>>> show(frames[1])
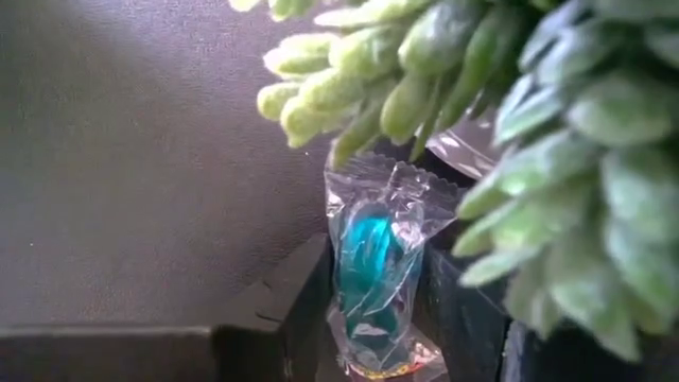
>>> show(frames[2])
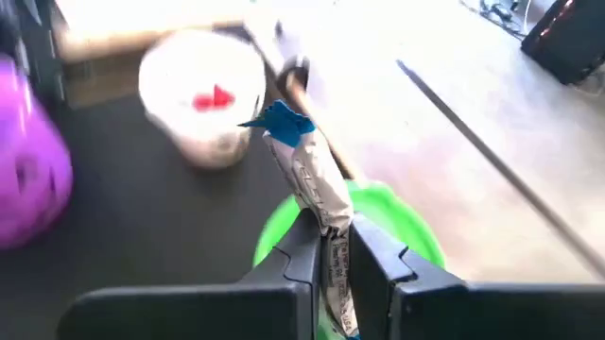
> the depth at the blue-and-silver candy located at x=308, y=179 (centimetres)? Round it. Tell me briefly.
Roughly 9 cm.
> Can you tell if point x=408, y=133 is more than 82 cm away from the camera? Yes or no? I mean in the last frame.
Yes.
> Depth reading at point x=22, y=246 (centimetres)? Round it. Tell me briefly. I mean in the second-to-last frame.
About 10 cm.
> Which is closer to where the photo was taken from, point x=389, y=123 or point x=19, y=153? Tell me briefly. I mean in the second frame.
It's point x=19, y=153.
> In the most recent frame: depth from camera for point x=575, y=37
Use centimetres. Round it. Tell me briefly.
217 cm.
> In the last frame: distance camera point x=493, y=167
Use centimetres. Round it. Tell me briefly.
Estimated at 170 cm.
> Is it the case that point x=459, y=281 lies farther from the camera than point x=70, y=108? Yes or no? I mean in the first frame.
No.
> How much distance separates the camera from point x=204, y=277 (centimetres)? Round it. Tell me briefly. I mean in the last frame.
36 cm.
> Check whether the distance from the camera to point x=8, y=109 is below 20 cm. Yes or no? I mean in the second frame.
No.
